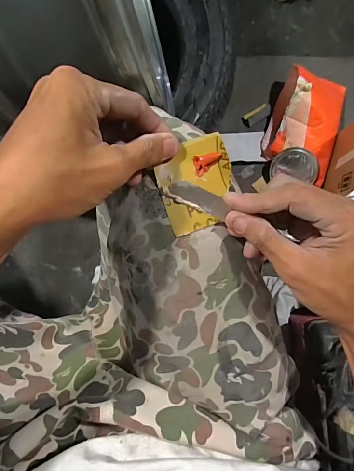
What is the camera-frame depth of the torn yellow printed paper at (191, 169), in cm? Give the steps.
Edges: (183, 142), (211, 226)
Actual size parallel to the image plane ≈ 6.9 cm
Size in pixels = sqrt((211 - 183)^2 + (226 - 142)^2) = 89 px
Focal length ≈ 330 px
Distance from the camera = focal length * actual size / size in pixels = 330 * 6.9 / 89 = 25.6 cm
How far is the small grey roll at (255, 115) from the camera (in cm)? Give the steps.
Edges: (242, 123), (270, 107)
Actual size parallel to the image plane ≈ 7.0 cm
Size in pixels = sqrt((270 - 242)^2 + (123 - 107)^2) = 32 px
Distance from the camera = focal length * actual size / size in pixels = 330 * 7.0 / 32 = 72.2 cm
